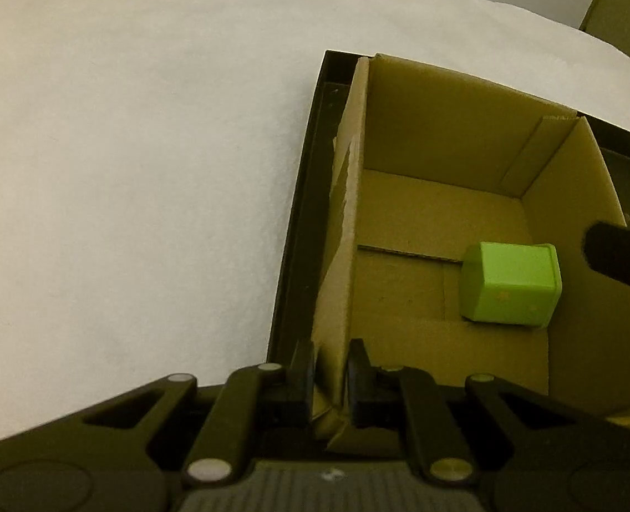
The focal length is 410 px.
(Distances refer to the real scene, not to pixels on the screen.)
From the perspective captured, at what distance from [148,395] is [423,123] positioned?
8.72 inches

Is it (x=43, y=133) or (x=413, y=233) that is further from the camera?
(x=43, y=133)

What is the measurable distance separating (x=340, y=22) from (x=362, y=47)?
2.48 inches

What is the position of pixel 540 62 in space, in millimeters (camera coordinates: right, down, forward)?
(302, -261, 453)

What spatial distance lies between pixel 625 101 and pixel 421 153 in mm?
450

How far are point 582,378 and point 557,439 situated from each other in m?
0.157

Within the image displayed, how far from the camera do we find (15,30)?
15.97 inches

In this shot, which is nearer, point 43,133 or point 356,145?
point 356,145

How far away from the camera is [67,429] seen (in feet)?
0.210

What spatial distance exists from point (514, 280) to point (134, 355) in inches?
8.40

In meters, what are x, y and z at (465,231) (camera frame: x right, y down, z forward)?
(0.099, -0.016, 0.258)

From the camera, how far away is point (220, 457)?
6.3cm

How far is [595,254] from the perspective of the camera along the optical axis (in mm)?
109

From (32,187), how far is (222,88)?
0.186m

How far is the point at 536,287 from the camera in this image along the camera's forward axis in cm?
20.0

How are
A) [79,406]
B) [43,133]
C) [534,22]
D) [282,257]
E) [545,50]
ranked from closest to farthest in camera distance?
[79,406]
[282,257]
[43,133]
[545,50]
[534,22]

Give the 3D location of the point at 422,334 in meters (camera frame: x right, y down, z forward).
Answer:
(0.059, 0.043, 0.220)

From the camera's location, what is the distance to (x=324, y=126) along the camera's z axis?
12.27 inches

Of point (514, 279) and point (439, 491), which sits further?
point (514, 279)

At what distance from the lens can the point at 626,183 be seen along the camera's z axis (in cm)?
32.9

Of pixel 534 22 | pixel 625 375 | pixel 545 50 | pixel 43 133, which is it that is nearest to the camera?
pixel 625 375

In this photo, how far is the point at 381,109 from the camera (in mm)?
240

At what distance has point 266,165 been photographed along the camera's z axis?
29.7 centimetres
